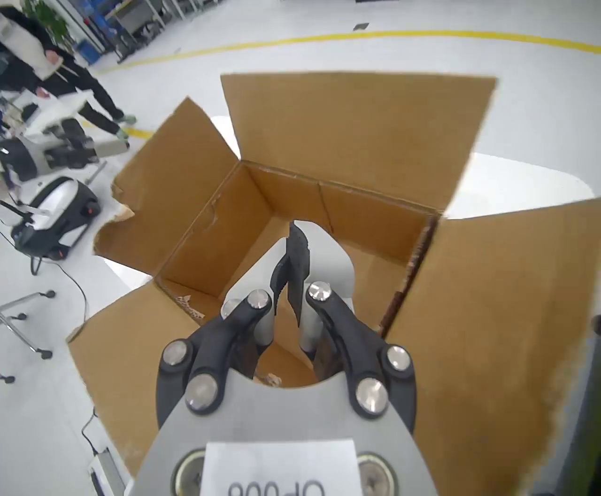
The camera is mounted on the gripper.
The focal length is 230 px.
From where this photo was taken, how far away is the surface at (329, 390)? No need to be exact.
63 mm
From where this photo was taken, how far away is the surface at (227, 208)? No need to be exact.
379 mm
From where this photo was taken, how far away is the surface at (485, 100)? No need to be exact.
156 mm
